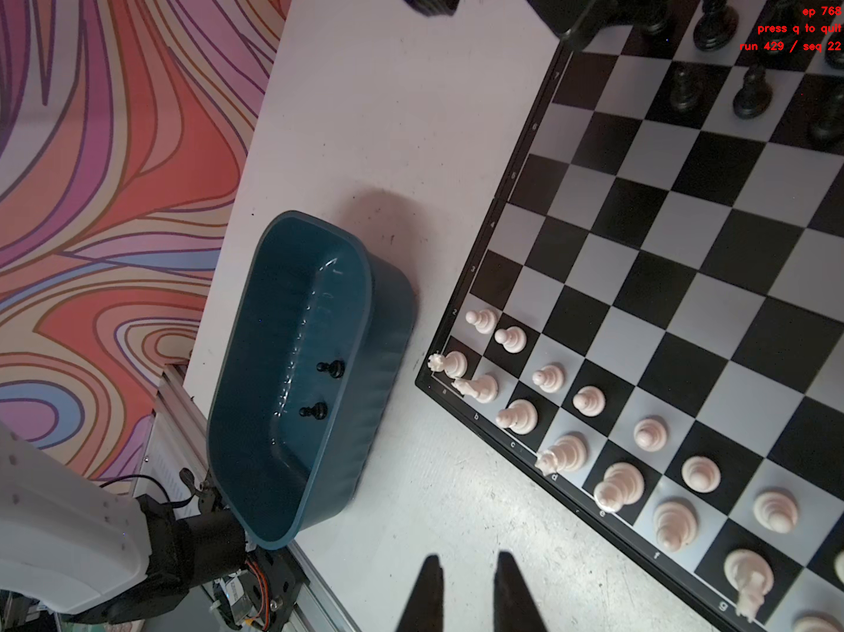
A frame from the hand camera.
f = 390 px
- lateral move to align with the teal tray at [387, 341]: left: 5.5 cm
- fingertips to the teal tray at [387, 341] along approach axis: 21.3 cm
